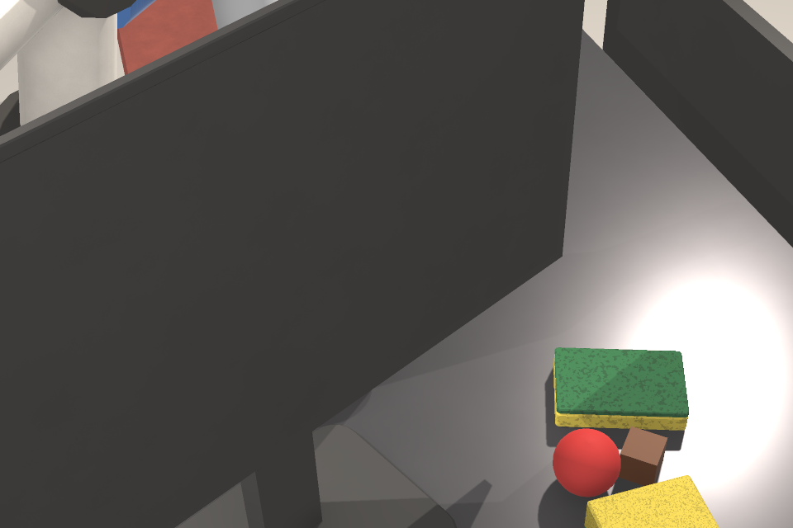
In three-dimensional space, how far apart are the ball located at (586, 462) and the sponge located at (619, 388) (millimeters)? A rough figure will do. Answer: 111 mm.
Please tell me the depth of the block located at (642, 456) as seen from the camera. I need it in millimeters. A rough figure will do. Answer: 1078 mm.
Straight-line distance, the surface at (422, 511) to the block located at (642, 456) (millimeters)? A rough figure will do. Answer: 189 mm.
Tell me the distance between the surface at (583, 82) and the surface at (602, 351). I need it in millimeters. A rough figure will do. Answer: 448 mm.
